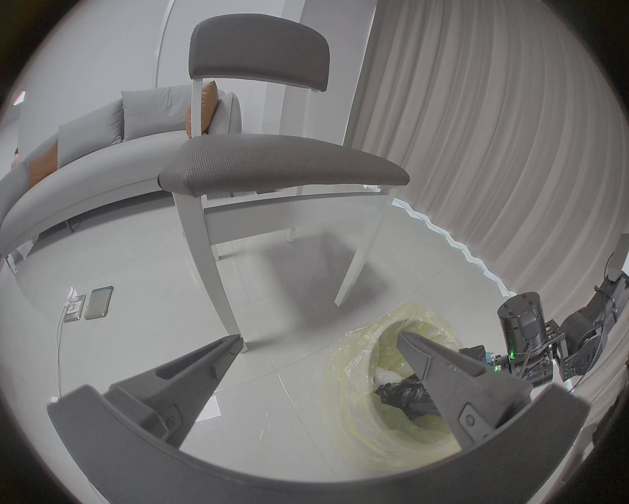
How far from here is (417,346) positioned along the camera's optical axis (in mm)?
68

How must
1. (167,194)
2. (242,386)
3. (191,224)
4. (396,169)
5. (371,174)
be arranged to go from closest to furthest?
(191,224) < (371,174) < (396,169) < (242,386) < (167,194)

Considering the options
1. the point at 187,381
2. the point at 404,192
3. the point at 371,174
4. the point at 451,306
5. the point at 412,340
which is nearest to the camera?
the point at 187,381

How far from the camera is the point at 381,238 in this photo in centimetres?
95.6

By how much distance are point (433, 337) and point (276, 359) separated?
38.0 centimetres

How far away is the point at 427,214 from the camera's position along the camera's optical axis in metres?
1.321

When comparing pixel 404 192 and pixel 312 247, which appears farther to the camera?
pixel 404 192

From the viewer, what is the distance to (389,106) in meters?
1.277

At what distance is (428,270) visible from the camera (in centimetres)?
80.4

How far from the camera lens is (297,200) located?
0.205 m

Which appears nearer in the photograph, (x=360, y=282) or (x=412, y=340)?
(x=412, y=340)

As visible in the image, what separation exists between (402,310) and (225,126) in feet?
3.535

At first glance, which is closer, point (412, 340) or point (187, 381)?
point (187, 381)

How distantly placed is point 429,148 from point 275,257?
1.549 meters

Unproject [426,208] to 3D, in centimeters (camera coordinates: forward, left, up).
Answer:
(131.3, -99.2, 39.7)

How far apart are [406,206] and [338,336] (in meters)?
1.442

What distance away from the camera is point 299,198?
0.212m

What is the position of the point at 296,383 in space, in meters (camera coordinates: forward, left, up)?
(0.357, 0.045, -0.325)

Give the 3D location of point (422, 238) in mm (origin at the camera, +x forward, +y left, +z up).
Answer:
(1088, -772, 107)

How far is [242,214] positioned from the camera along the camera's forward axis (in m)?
0.170

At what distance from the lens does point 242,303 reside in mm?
499

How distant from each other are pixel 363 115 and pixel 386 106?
0.306 metres

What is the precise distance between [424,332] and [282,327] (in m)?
0.370
